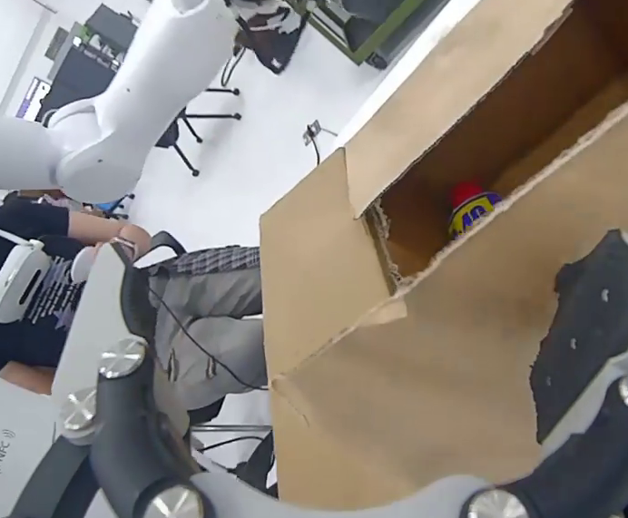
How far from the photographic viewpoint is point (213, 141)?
327.9 centimetres

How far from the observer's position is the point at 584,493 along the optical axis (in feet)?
0.197

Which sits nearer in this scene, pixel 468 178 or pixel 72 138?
pixel 468 178

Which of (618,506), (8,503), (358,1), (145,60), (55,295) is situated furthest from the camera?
(55,295)

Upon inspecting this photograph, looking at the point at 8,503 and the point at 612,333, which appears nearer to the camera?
the point at 612,333

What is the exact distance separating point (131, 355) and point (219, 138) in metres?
3.317

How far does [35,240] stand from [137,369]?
40.70 inches

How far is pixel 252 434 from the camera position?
1283mm

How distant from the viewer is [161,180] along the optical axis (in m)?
3.789

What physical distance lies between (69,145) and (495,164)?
1.589 ft

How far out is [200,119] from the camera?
3.575 metres

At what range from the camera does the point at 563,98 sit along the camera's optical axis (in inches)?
14.10

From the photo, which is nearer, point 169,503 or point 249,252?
point 169,503

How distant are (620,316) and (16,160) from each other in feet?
2.005

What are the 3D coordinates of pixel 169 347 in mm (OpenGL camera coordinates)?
(-333, -201, -1030)

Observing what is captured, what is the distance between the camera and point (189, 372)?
1.001 meters

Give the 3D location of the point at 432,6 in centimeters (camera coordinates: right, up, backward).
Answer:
(46.3, 102.0, -163.2)

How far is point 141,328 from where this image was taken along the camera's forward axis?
0.306 feet

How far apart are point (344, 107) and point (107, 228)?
1.317 meters

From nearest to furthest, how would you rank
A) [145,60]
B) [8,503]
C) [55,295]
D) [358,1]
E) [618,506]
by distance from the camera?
1. [618,506]
2. [358,1]
3. [8,503]
4. [145,60]
5. [55,295]

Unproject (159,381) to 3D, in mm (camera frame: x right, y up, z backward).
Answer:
(-31, -24, -90)

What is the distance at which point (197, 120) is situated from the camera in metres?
3.588

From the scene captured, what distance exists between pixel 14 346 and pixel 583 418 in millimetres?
1114
